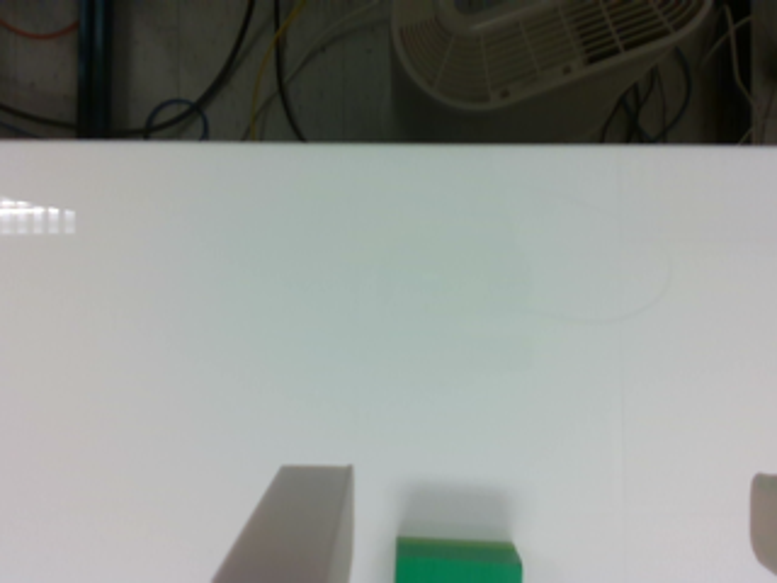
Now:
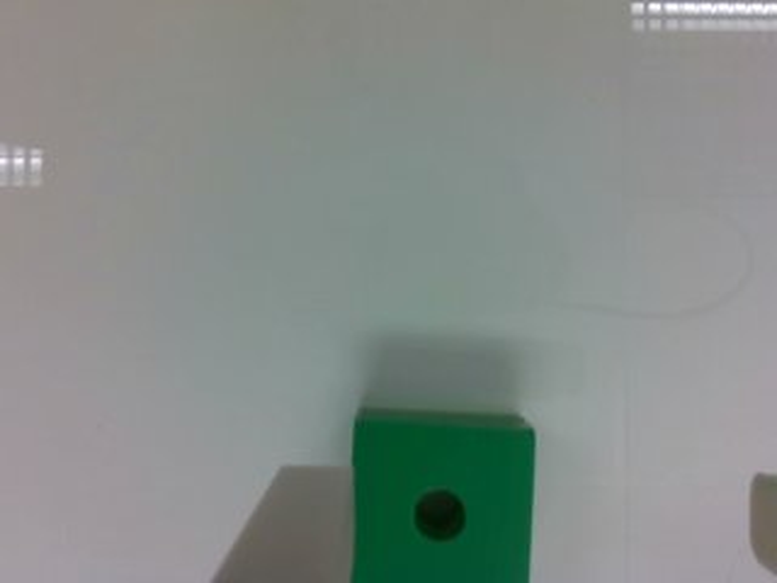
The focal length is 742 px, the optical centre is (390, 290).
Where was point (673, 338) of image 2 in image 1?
[624, 486]
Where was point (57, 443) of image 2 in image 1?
[178, 563]
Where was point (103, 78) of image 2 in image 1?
[211, 299]
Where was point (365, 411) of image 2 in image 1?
[401, 539]
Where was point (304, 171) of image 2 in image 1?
[355, 364]
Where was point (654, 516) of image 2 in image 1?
out of view
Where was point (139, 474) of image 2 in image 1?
out of view
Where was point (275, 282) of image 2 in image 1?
[335, 445]
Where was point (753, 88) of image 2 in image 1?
[680, 303]
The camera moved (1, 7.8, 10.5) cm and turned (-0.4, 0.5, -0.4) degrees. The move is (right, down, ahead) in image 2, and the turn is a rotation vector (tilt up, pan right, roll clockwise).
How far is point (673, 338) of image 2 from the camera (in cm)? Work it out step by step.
Same point in image 1: (624, 486)
Lens distortion: small
Without the rotation = (624, 486) rotated by (0.4, -0.5, 0.4) degrees = (615, 482)
Shift in y = 482 - 338 = 144 px
Pixels from centre = 482 - 290 = 192 px
Depth = (focal length · move down - pixels from centre · move ahead) / shift = (742 · 7.8 - 192 · 10.5) / 144 = (5787.6 - 2016) / 144 = 3771.6 / 144 = 26.2 cm
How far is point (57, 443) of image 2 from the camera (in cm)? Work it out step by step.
Same point in image 1: (178, 563)
Lens distortion: small
Without the rotation = (178, 563) rotated by (0.4, -0.5, 0.4) degrees = (170, 556)
Shift in x = 170 - 57 = 113 px
Pixels from centre = 170 - 390 = -220 px
Depth = (focal length · move right - pixels from centre · move ahead) / shift = (742 · 1 - (-220) · 10.5) / 113 = (742 - (-2310)) / 113 = 3052 / 113 = 27.0 cm
